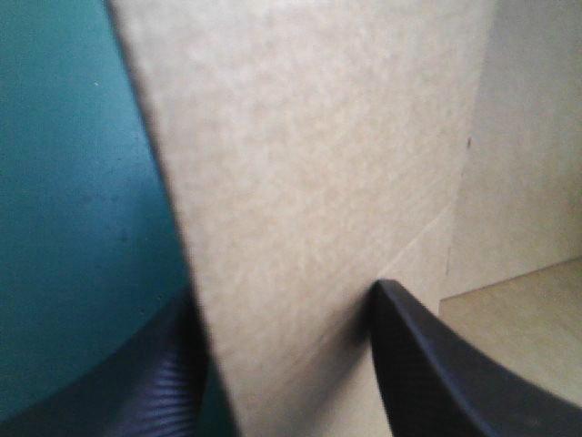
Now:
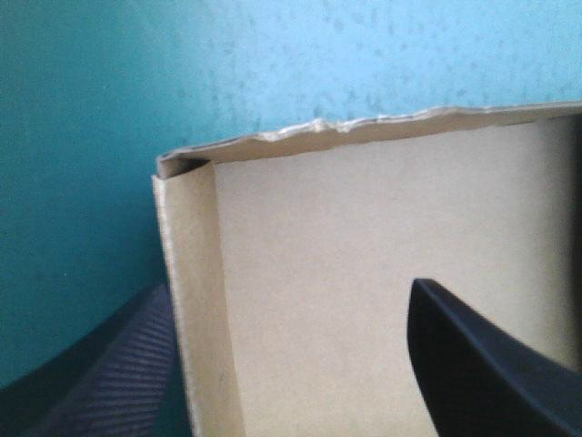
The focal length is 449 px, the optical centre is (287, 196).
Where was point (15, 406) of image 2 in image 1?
on the gripper
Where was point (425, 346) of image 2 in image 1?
on the gripper
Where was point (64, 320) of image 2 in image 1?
[136, 274]
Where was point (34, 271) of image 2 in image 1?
[121, 231]
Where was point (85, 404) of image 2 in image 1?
on the gripper
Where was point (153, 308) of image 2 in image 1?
on the gripper
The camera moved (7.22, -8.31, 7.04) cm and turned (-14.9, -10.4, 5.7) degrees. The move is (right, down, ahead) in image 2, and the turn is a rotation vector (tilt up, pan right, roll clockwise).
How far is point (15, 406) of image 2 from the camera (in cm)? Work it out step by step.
In image 1: it moves with the camera, so can't triangulate
Depth by eye ≈ 6.6 cm
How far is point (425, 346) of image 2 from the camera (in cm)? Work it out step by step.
In image 1: it moves with the camera, so can't triangulate
Depth by eye ≈ 10.7 cm
